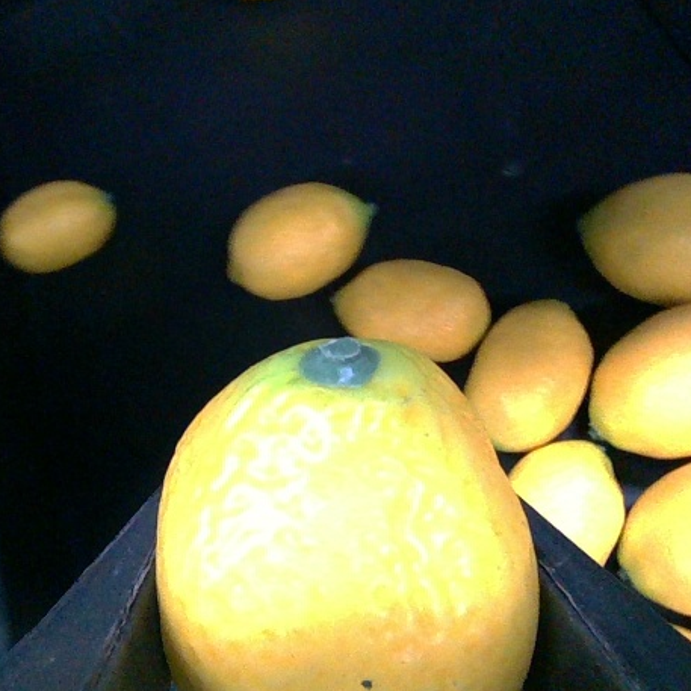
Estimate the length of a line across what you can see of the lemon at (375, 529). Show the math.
True size ≈ 4.6 cm
Edges: (158, 529), (528, 529)
Size in pixels = 528 - 158 = 370 px
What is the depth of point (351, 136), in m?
0.399
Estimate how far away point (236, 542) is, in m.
0.068
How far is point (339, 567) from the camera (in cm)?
6.5
